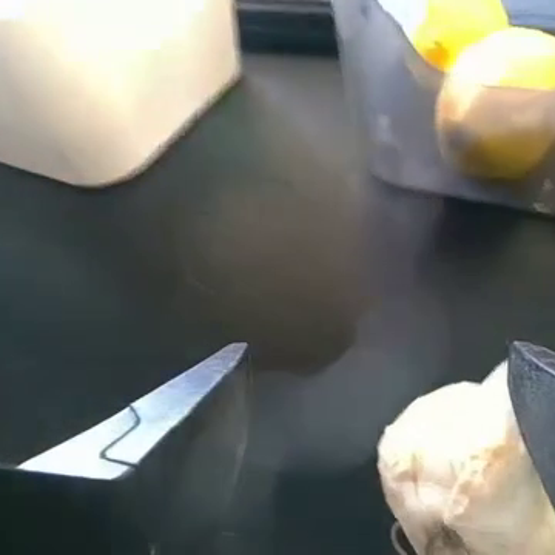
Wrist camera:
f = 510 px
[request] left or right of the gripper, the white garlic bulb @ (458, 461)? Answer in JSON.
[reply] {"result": "right"}
